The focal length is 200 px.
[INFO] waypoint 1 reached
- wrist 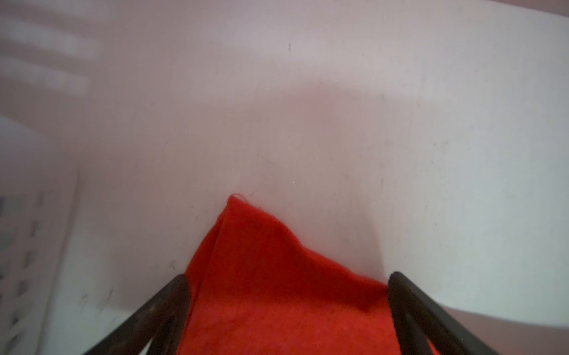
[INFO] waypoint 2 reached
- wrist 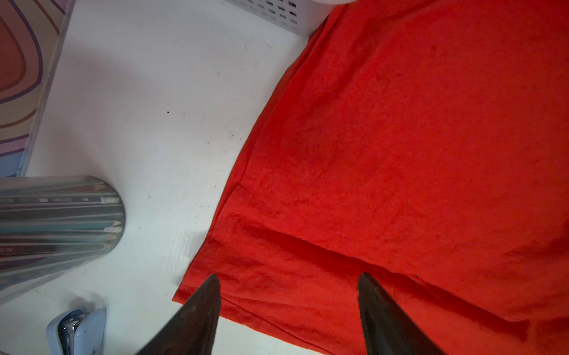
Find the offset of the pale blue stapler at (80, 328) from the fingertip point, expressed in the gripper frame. left: 7.6 inches / down: 4.7 inches / forward: 1.9 inches
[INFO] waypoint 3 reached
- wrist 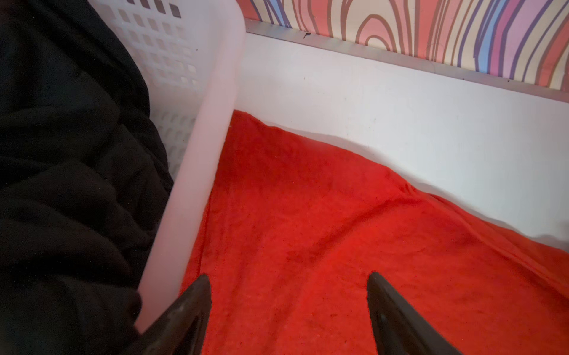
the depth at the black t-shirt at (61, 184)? 3.9 inches
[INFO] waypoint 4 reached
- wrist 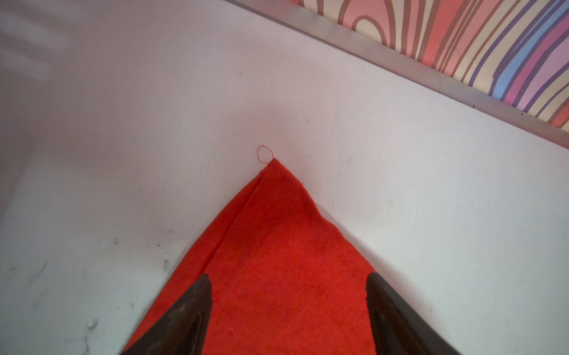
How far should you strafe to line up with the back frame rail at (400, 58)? right: 4.4 inches
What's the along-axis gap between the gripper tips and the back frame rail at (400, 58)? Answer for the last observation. 6.0 inches
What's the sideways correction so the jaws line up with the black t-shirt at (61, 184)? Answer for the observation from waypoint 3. left: 4.3 inches
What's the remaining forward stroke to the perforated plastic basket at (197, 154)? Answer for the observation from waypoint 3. 1.3 inches
